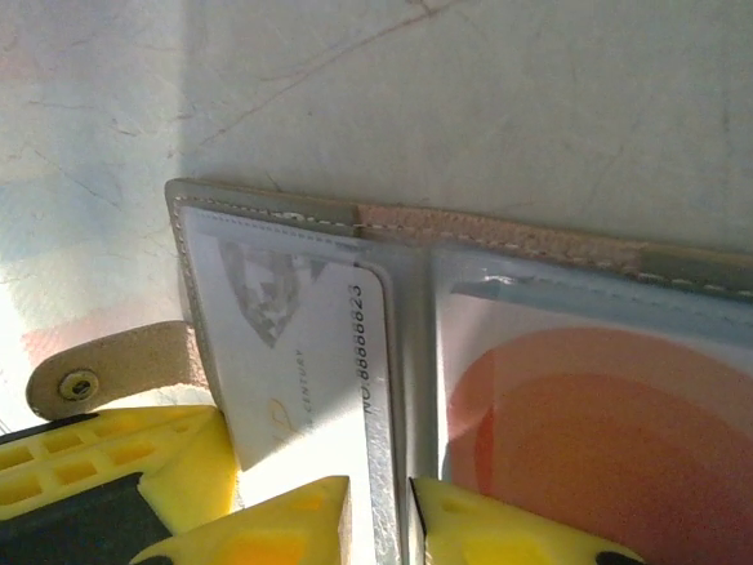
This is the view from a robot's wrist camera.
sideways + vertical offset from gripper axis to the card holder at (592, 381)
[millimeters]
29 to the right; 32 up

